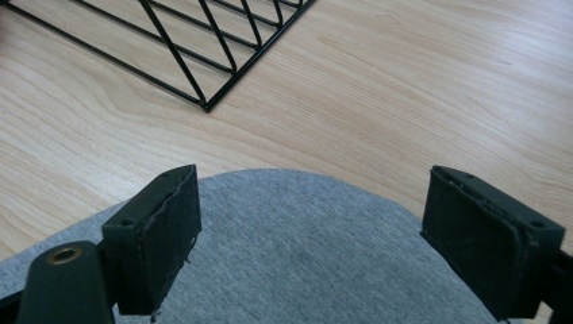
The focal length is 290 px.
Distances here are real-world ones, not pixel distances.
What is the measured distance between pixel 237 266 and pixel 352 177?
79 mm

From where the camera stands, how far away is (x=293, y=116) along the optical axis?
18.5 centimetres

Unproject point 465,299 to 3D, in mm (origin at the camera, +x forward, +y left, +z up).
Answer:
(134, -83, -63)

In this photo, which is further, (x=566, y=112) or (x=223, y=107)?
(x=566, y=112)

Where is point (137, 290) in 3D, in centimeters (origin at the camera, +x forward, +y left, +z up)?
(6.5, 3.3, -2.9)

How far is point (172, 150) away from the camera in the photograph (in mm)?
166

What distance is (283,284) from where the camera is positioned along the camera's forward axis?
0.131m

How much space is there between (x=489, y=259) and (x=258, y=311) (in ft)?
0.301

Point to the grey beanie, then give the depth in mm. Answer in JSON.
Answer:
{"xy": [304, 249], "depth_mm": 138}

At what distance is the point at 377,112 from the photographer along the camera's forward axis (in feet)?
0.633

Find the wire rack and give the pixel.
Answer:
(204, 46)

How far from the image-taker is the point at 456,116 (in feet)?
0.648

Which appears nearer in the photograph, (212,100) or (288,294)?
(288,294)

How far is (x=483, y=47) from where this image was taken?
238mm

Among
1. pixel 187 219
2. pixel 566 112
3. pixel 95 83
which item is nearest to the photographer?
pixel 187 219

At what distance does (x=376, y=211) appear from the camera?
0.151 metres

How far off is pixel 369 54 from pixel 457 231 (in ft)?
0.574

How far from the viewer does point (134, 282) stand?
0.064 metres
